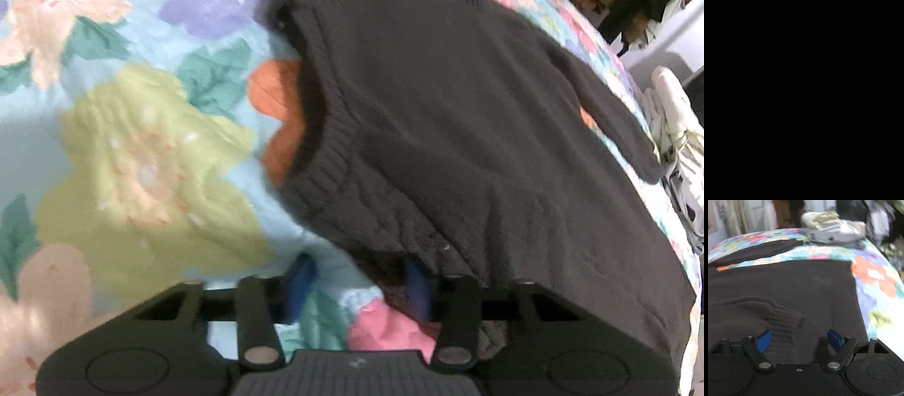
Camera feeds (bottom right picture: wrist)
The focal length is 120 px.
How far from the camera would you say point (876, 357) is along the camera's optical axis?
0.057 metres

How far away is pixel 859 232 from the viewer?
1.888 ft

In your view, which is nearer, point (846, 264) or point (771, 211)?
point (846, 264)

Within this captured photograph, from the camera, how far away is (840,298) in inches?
8.69

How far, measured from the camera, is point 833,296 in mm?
226

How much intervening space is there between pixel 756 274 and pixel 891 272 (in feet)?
1.457

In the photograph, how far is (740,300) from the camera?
0.740 feet

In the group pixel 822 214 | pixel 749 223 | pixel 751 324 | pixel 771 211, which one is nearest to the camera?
pixel 751 324

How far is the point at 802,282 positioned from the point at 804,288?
0.021 m

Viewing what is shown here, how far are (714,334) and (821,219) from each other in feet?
2.248

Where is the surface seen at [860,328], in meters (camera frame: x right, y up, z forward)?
(0.090, -0.048, 0.171)

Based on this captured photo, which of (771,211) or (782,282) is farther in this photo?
(771,211)

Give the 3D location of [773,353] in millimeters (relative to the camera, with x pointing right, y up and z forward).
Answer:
(-46, -78, 148)

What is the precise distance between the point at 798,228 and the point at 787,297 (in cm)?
80.6

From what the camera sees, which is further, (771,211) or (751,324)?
(771,211)

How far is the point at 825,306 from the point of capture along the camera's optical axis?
0.211 m

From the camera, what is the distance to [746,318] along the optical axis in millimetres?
194

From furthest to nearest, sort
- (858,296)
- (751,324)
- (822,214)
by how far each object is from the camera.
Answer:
1. (822,214)
2. (858,296)
3. (751,324)

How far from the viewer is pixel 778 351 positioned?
15.0 centimetres

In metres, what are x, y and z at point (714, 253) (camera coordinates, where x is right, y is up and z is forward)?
(-0.679, 0.354, 0.626)

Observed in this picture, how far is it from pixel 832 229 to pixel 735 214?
1367mm

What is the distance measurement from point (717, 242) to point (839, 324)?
182.4 cm

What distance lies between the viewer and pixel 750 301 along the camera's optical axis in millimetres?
216
